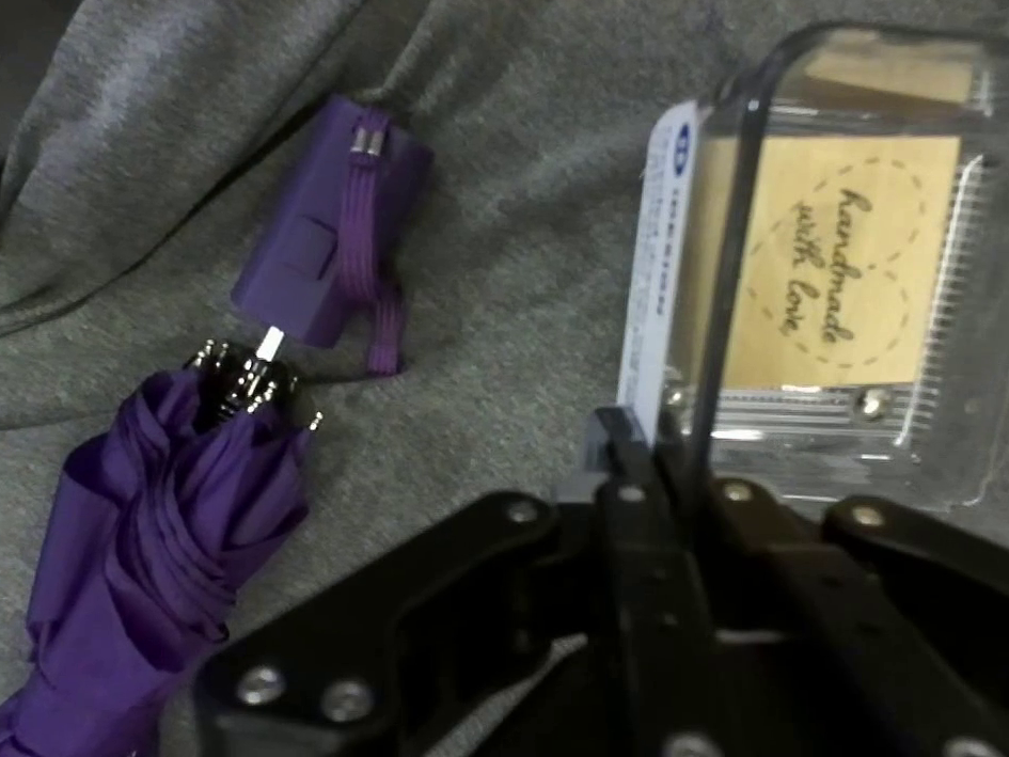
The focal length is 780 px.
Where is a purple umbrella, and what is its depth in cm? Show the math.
Position in the image: (161, 513)
Edges: (49, 518), (226, 630)
Apparent span = √((226 − 49)² + (630 − 518)²) = 209 px
Actual span ≈ 6.8 cm
Distance = focal length × actual span / apparent span = 780 × 6.8 / 209 = 25.4 cm
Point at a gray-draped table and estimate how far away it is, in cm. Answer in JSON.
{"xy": [503, 267], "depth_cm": 28.3}
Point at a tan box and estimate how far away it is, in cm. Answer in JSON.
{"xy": [834, 272], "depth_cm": 18.5}
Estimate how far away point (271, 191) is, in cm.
26.8
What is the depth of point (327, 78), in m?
0.252
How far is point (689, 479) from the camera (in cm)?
13.6
